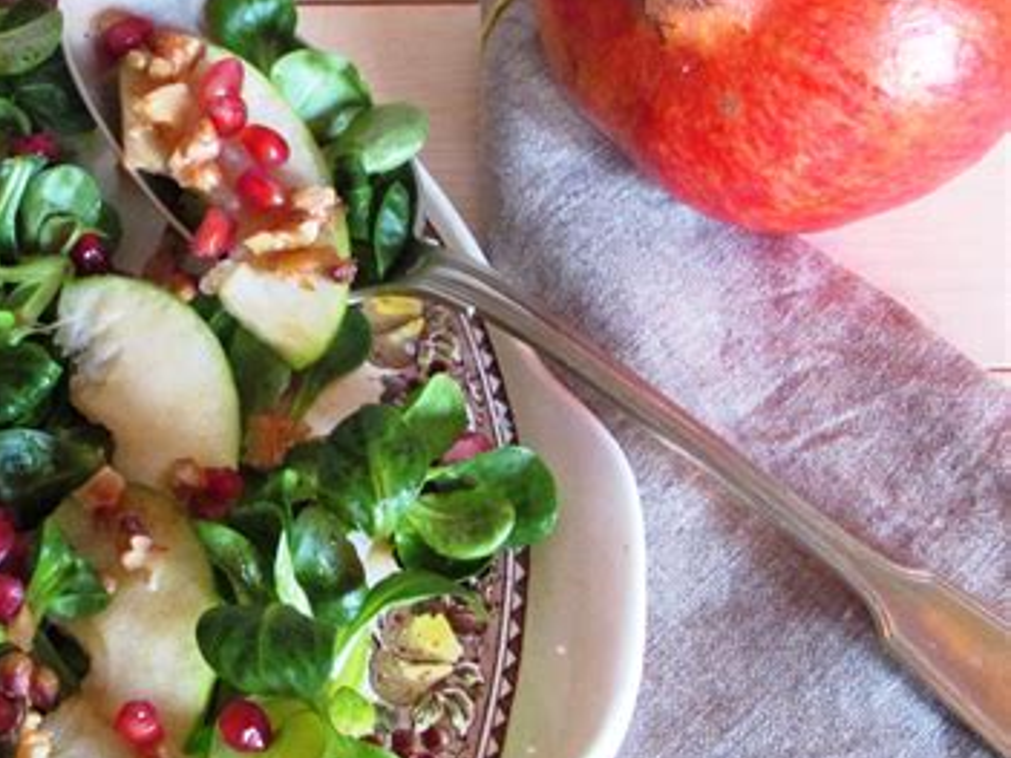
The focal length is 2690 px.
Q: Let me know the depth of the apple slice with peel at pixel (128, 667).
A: about 487mm
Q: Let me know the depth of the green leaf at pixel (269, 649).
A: about 465mm
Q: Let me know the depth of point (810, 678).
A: about 555mm
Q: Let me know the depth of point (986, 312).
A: about 600mm
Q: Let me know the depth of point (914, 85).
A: about 539mm
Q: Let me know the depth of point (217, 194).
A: about 535mm
